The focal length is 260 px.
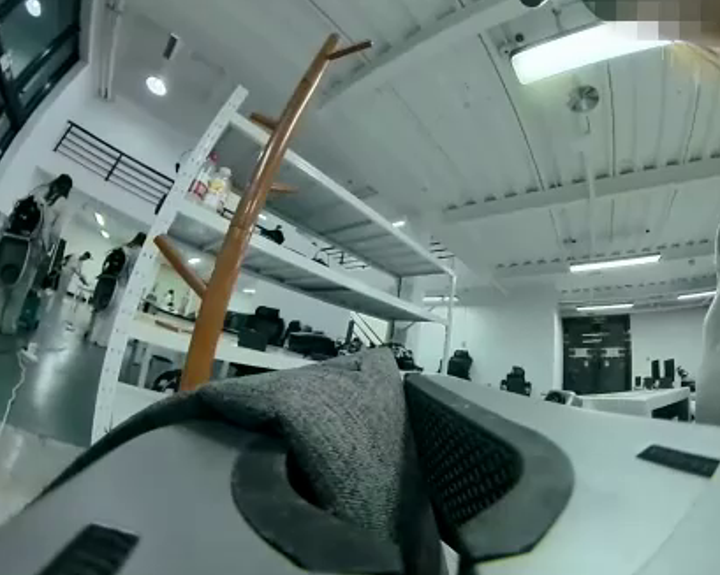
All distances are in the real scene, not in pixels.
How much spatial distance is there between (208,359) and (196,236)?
40.94 inches

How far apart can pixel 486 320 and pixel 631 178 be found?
406.5 centimetres

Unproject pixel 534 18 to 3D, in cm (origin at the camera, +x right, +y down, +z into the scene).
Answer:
(93.7, -147.2, 82.3)

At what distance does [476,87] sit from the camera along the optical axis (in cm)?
140.5

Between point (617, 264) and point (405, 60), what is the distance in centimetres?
347.1

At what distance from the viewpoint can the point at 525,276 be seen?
13.232ft

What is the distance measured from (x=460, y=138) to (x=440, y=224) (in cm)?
126.5

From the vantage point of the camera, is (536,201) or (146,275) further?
(536,201)

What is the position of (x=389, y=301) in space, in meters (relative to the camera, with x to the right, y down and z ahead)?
(0.175, 0.086, 1.570)

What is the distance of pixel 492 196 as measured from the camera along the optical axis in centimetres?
255.1

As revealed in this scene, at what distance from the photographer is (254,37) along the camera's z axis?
1340 millimetres

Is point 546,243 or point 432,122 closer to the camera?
point 432,122

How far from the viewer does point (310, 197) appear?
1.394 metres

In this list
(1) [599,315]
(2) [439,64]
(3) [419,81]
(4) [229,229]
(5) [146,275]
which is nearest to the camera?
(4) [229,229]

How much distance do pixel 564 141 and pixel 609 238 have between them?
208.7cm

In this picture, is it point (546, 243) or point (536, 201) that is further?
point (546, 243)

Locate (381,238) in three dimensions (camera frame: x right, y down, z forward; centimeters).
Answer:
(13.8, -32.6, 173.7)

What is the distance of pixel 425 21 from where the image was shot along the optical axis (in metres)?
1.061

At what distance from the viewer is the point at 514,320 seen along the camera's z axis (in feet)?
16.092

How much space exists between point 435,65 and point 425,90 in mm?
216

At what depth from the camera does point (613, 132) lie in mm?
1309

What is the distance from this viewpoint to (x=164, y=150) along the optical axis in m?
4.789

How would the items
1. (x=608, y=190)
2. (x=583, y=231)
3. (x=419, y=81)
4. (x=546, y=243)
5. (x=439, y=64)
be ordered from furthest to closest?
(x=546, y=243), (x=583, y=231), (x=608, y=190), (x=419, y=81), (x=439, y=64)
